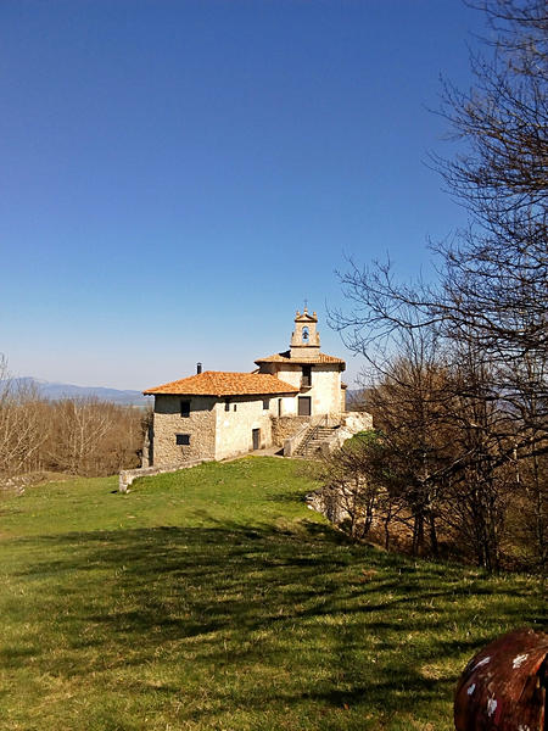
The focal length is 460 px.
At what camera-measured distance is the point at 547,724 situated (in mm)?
1776

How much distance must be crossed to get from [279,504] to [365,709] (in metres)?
16.5

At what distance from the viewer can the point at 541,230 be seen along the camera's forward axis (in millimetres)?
5598

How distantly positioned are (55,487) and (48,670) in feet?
76.3

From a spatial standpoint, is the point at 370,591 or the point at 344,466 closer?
the point at 370,591

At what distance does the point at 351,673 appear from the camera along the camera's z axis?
4.64m

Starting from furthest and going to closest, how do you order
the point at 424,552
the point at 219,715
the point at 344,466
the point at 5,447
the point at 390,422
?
the point at 5,447 > the point at 424,552 > the point at 344,466 > the point at 390,422 > the point at 219,715

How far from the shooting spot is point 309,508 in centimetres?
2053

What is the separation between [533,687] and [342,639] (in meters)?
4.00

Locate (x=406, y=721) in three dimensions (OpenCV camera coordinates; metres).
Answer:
(1.10, 2.97, 3.80)

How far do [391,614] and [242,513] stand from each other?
43.9ft

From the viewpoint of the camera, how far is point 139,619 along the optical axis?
672 cm

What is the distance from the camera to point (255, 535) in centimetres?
1543

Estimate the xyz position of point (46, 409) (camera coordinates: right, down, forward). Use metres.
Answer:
(-30.58, 5.98, 61.41)

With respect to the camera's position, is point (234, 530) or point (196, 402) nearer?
point (234, 530)

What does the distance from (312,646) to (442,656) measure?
1.42 meters

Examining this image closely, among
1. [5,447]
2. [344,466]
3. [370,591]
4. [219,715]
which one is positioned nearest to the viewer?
[219,715]

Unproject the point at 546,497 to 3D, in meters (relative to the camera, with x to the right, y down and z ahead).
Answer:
(7.04, 3.42, 11.79)

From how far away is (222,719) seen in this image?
4.19 metres

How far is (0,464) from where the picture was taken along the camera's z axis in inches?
992

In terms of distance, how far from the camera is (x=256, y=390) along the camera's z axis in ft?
112

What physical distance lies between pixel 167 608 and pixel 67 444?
51486mm
